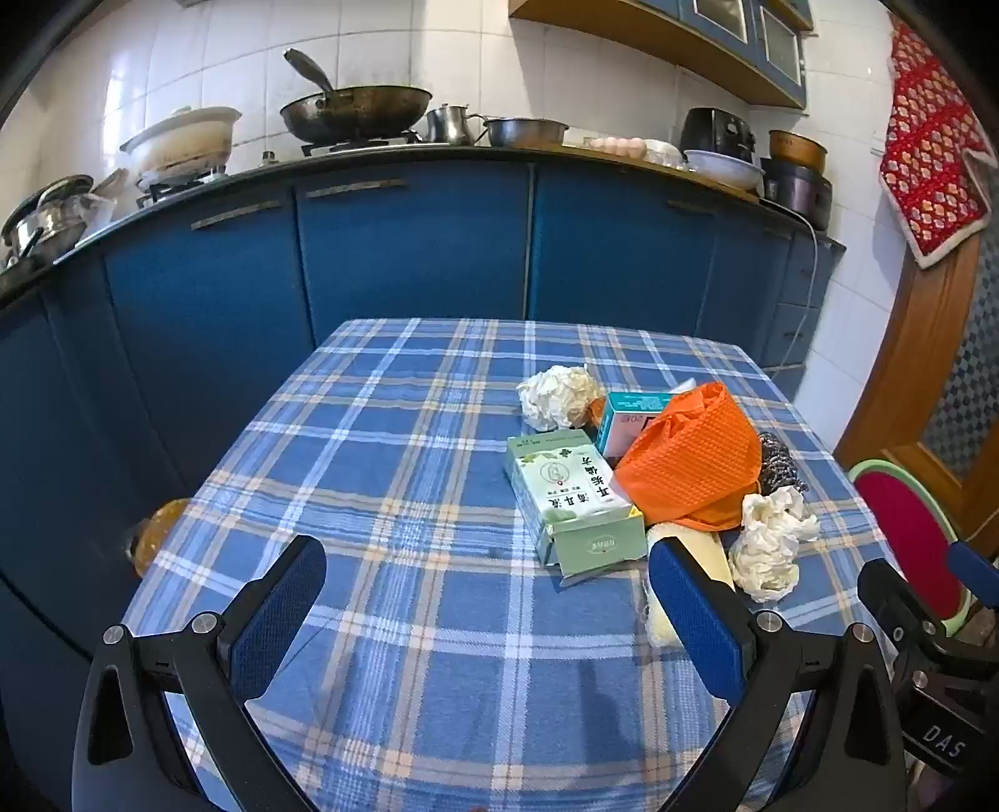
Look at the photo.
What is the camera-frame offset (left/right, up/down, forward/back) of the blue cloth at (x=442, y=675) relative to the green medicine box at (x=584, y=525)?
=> left by 73 mm, down by 62 mm, back by 47 mm
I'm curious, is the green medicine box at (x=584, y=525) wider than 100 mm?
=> nope
